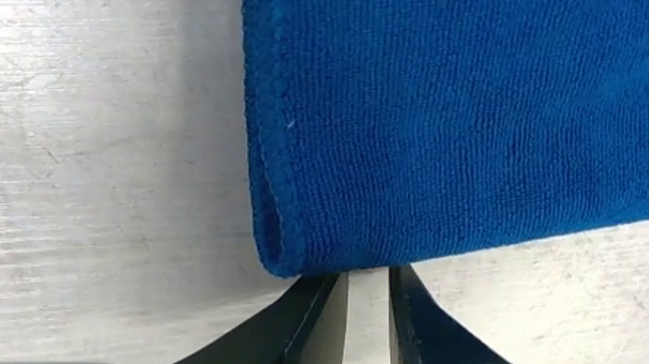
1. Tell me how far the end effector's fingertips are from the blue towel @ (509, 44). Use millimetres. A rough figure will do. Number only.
66
